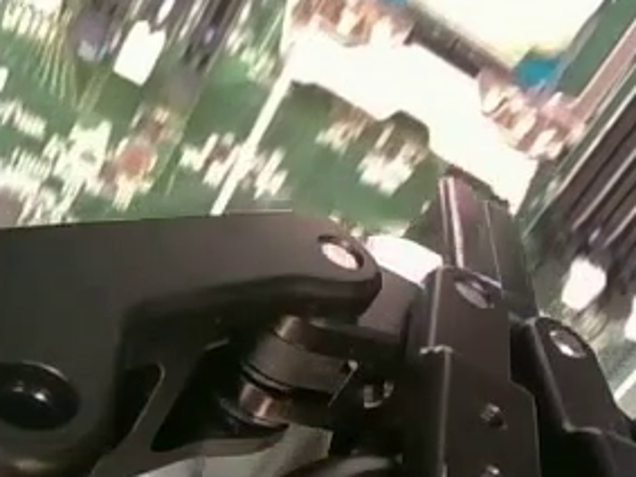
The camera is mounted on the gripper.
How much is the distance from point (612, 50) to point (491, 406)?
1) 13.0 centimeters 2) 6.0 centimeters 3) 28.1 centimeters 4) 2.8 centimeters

1

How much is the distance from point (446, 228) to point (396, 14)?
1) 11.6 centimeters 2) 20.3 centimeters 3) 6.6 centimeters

3

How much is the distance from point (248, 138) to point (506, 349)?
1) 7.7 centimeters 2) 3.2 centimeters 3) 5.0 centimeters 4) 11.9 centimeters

4

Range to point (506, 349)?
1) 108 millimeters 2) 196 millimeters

1

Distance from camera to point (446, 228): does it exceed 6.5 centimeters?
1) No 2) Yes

2

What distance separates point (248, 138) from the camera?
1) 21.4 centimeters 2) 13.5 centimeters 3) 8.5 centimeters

1

